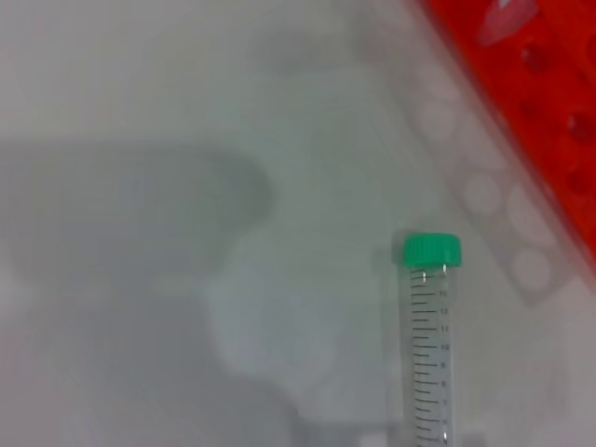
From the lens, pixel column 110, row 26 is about 224 millimeters away.
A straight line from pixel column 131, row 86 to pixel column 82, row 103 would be 20 millimeters long.
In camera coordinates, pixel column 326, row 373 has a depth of 217 millimeters.
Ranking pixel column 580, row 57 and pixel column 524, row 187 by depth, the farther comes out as pixel column 524, row 187.
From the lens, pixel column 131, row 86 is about 222 millimeters away.
